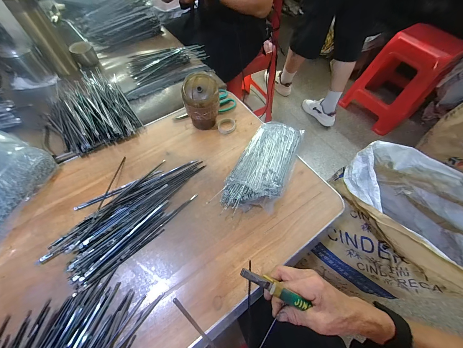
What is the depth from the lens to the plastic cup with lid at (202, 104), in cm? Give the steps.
Edges: (200, 72), (202, 130)
Actual span across the view ≈ 14.4 cm
Apparent span = √((202 - 200)² + (130 - 72)²) = 58 px
Focal length ≈ 200 px
Distance = focal length · actual span / apparent span = 200 · 14.4 / 58 = 49.7 cm
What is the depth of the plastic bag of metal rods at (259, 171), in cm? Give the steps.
Edges: (290, 126), (236, 209)
Actual span across the view ≈ 22.3 cm
Apparent span = √((290 - 236)² + (209 - 126)²) = 99 px
Distance = focal length · actual span / apparent span = 200 · 22.3 / 99 = 45.1 cm
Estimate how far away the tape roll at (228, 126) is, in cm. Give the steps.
Edges: (217, 126), (236, 126)
Actual span across the view ≈ 5.0 cm
Apparent span = 236 - 217 = 19 px
Distance = focal length · actual span / apparent span = 200 · 5.0 / 19 = 52.6 cm
